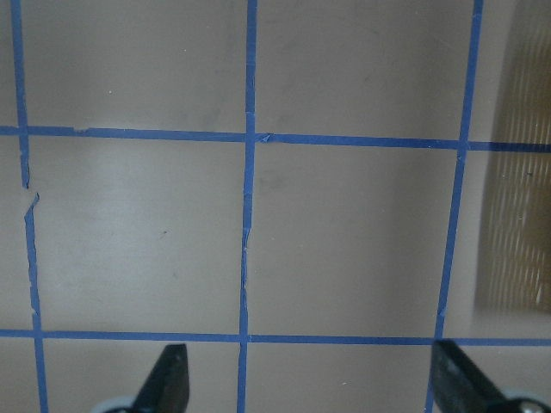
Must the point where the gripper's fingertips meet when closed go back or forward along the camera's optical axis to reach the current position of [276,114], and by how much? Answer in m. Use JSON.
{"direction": "forward", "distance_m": 0.278}

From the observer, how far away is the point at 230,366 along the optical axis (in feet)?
1.626

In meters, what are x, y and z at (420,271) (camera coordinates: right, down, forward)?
(0.171, 0.078, 0.478)

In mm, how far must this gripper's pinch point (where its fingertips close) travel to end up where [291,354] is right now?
357

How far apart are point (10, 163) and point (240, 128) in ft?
0.841

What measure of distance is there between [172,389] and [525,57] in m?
0.485

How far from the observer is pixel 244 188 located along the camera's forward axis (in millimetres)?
453

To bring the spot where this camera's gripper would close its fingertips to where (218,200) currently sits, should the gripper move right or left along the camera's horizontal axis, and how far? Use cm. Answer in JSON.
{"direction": "left", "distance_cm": 7.9}

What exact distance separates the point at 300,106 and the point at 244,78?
0.067 metres

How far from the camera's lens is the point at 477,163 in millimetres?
454

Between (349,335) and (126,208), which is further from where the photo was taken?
(349,335)

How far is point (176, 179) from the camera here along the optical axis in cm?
44.8

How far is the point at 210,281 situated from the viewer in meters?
0.473

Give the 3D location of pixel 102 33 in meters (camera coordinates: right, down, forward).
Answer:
(-0.182, -0.180, 0.416)

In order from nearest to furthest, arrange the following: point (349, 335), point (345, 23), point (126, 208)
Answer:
point (345, 23), point (126, 208), point (349, 335)

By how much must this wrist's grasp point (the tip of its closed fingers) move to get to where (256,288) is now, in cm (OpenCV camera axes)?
(-3.7, 4.0, 31.6)

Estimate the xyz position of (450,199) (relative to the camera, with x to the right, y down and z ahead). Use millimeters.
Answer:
(200, -8, 462)

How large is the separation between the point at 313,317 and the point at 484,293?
0.209m

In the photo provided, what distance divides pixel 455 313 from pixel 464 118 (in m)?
0.234

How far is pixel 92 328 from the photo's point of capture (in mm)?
480

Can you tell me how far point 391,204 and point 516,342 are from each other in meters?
0.244

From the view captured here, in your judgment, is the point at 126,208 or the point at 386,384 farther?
the point at 386,384

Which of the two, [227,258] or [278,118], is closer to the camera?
[278,118]

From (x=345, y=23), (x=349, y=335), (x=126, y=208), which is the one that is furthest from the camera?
(x=349, y=335)

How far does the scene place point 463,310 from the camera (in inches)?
19.25

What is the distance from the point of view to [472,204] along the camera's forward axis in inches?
18.24

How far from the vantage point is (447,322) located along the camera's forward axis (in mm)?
492
